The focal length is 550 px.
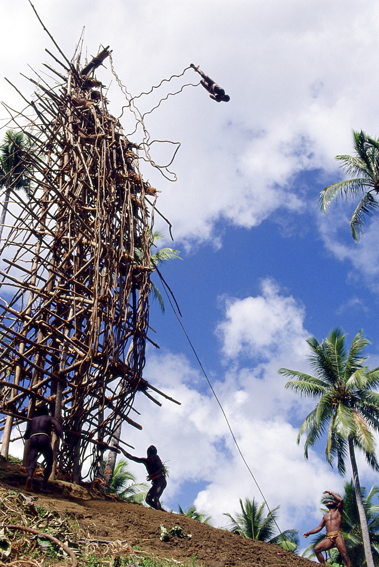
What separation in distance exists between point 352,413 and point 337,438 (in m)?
1.03

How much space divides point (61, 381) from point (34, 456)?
147 centimetres

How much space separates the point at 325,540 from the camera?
27.7ft

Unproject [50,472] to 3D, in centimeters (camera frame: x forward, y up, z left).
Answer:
(765, -262, 193)

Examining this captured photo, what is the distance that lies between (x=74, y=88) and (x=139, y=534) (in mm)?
9077

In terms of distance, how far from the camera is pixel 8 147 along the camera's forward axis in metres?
20.0

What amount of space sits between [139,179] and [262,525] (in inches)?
593

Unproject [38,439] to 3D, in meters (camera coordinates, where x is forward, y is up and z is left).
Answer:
(7.63, -2.16, 2.09)

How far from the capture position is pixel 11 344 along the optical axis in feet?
30.2

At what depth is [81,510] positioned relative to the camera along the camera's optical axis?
7121 millimetres

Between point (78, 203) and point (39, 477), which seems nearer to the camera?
point (39, 477)

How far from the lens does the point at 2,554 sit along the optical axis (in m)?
4.70

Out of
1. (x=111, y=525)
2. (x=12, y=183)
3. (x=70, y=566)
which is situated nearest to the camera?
(x=70, y=566)

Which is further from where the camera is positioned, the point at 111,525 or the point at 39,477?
the point at 39,477

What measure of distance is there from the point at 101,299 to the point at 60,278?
1181 mm

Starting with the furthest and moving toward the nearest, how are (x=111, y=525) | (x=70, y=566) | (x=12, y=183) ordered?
(x=12, y=183) > (x=111, y=525) > (x=70, y=566)

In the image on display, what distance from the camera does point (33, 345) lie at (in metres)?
8.68

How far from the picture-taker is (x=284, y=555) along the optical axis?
7.77m

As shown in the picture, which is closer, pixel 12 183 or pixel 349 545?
pixel 12 183

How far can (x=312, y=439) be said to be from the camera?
20453mm

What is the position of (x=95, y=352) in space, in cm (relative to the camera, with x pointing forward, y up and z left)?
(843, -105, 145)

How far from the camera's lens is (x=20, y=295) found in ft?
33.4

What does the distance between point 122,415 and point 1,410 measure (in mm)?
2056
